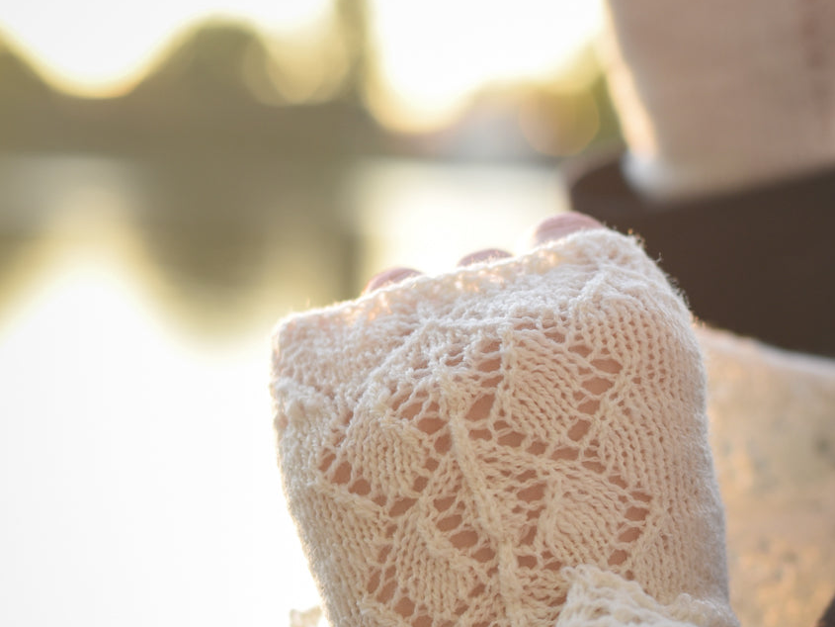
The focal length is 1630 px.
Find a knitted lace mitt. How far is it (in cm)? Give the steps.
Location: (494, 463)
Endpoints: (332, 625), (668, 285)
Apparent size = sqrt((668 - 332)^2 + (625 - 285)^2) = 478 px
Actual size ≈ 9.5 cm
Depth = focal length * actual size / apparent size = 1630 * 9.5 / 478 = 32.4 cm
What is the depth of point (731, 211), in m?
0.512
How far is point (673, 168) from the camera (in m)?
0.546
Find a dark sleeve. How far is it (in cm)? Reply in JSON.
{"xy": [759, 252], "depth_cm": 50.8}
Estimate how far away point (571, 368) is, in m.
0.325
